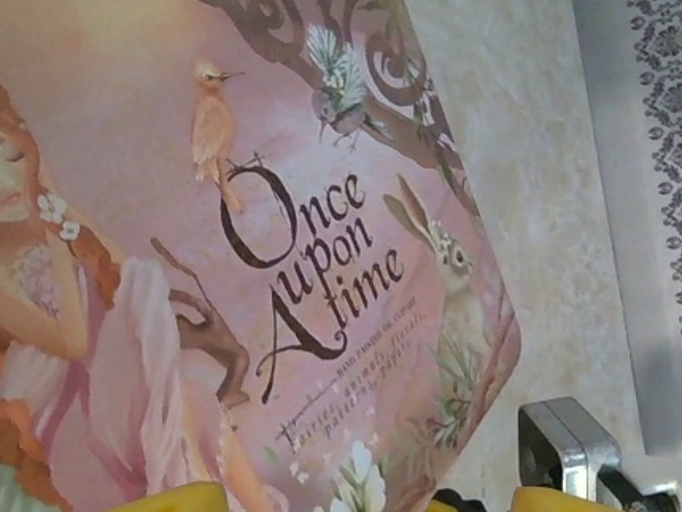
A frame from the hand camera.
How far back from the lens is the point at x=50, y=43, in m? 0.130 metres
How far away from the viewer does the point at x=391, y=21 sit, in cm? 22.5 centimetres
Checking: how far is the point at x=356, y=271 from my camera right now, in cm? 19.2 centimetres
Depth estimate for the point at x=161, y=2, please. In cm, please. 15.2 centimetres
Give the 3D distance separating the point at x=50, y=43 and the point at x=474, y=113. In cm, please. 35.7 centimetres
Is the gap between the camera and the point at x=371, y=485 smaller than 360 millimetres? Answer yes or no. Yes
